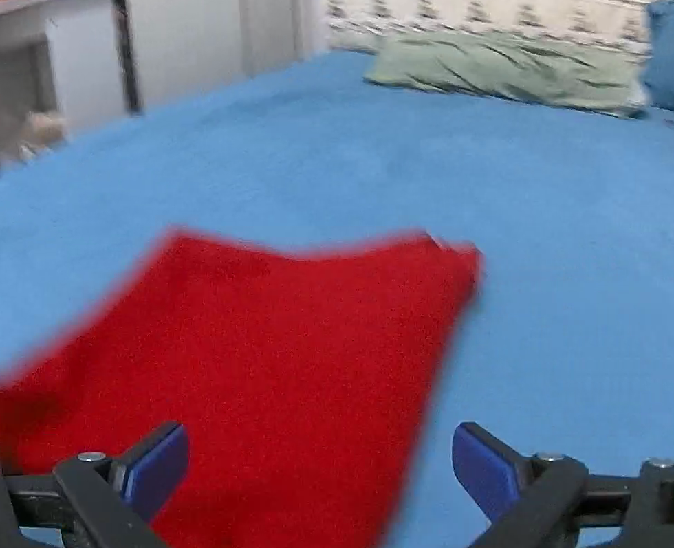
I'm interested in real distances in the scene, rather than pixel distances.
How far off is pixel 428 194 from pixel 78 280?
1.187 feet

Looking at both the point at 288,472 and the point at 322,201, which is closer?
the point at 288,472

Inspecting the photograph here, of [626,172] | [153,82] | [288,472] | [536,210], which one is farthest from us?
[153,82]

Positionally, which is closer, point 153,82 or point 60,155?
point 60,155

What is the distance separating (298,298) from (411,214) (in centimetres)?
21.4

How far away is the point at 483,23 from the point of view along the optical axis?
1.370 meters

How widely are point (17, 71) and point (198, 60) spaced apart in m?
0.521

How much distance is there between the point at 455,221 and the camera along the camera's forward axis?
1.574ft

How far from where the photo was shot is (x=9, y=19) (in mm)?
818

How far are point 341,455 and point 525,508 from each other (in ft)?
0.476

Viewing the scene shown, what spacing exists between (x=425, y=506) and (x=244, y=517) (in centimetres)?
7.7

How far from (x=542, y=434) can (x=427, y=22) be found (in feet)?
4.928

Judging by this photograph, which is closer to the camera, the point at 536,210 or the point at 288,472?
the point at 288,472

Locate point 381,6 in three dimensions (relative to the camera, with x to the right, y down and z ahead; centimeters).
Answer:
(15.0, -88.0, 151.5)

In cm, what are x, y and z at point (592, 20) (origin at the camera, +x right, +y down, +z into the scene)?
(73.1, -74.0, 121.1)

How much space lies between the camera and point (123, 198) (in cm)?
56.8

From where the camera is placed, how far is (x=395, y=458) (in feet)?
0.693

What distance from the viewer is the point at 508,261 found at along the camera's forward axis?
1.339 ft

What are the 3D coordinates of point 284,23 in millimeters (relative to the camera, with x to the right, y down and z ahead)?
(-183, -921, 1714)

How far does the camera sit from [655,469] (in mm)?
80

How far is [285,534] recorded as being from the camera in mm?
172

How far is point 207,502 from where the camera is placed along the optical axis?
0.185 m

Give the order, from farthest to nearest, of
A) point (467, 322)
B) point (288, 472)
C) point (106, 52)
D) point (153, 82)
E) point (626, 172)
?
point (153, 82) > point (106, 52) > point (626, 172) > point (467, 322) > point (288, 472)
